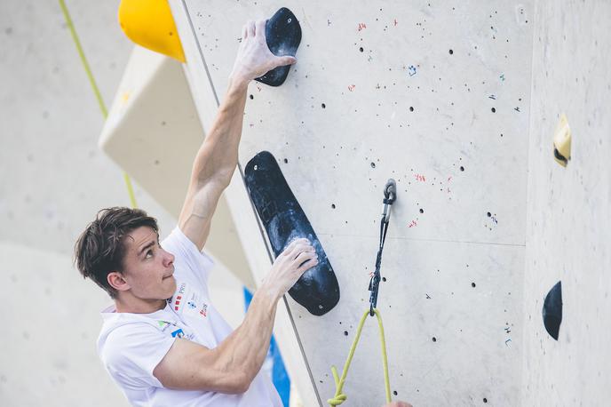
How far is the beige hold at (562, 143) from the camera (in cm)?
665.4
